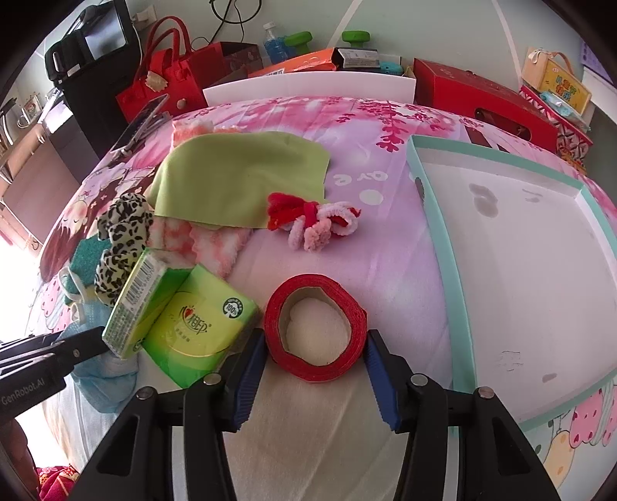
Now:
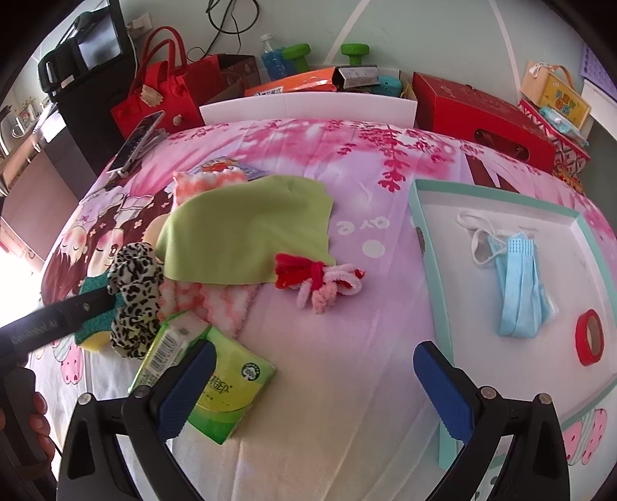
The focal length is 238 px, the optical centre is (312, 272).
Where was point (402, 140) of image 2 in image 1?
[401, 112]
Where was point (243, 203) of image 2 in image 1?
[238, 149]
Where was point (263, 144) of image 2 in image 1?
[264, 116]
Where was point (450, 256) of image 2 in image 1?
[452, 207]
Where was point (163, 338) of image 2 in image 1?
[141, 265]
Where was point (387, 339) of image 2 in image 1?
[387, 282]
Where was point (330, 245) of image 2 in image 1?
[326, 193]
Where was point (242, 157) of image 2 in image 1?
[243, 127]
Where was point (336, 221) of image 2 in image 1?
[333, 174]
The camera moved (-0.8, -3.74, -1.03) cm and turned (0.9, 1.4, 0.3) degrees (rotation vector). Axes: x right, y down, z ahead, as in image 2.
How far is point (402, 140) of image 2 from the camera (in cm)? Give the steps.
In image 1: (401, 112)
Lens distortion: too large to triangulate
Depth by eye ≈ 27.2 cm
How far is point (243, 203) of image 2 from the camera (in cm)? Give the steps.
In image 1: (238, 149)
Lens distortion: too large to triangulate
Depth by eye ≈ 16.2 cm
